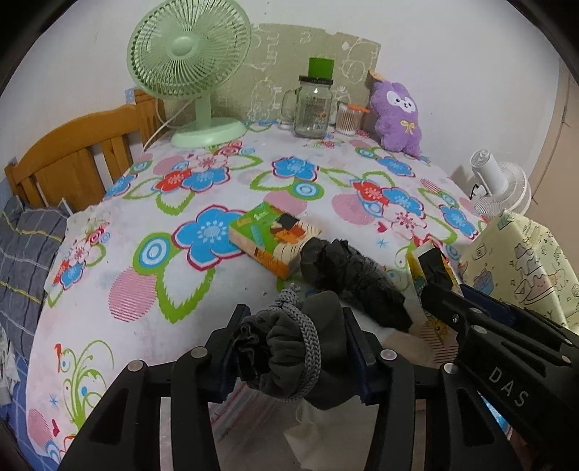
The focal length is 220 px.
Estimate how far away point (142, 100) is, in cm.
37.1
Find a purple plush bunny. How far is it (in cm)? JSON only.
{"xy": [393, 105], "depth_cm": 41.7}
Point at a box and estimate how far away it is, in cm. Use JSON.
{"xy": [272, 236], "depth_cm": 19.1}
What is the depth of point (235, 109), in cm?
48.7
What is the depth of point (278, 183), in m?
0.300
